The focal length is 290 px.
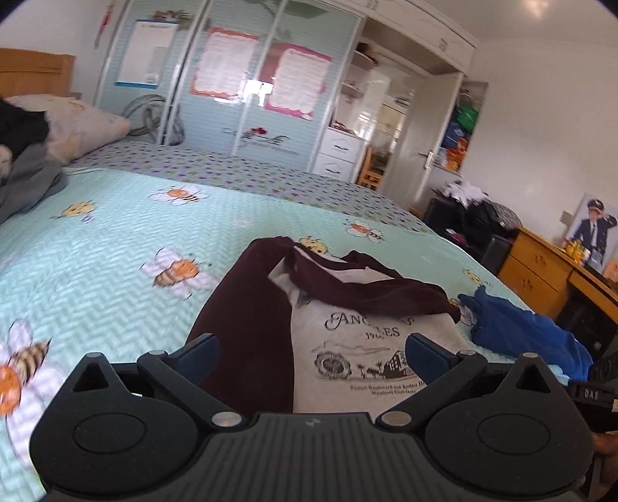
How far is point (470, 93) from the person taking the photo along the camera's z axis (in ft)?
7.625

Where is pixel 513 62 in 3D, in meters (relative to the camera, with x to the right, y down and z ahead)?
(1.941, -1.980, 1.727)

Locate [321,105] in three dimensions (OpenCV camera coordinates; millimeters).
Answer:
(80, -1439, 2279)

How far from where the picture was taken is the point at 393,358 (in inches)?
15.37

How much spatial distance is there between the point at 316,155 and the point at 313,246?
2051 mm

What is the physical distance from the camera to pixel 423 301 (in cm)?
51.2

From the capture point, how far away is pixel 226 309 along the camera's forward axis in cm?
34.9

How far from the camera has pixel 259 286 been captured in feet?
1.322

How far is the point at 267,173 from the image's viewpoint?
1.327 m

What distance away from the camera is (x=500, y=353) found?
1.621ft

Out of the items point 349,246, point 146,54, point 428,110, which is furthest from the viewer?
point 428,110

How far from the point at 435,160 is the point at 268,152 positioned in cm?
169.4

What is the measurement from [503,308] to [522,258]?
41.19 inches

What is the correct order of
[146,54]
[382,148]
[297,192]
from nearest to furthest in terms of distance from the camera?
[297,192]
[146,54]
[382,148]

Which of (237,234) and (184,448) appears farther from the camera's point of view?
(237,234)

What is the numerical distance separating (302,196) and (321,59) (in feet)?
5.917

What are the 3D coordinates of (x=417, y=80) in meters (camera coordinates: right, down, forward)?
(1.286, -2.293, 2.827)

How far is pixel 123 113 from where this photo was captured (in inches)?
70.40

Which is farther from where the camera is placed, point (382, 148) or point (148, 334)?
point (382, 148)

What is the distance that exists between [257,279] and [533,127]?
2.586m

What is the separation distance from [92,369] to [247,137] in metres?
2.542

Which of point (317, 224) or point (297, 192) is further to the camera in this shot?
point (297, 192)

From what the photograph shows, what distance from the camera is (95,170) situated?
2.377 feet
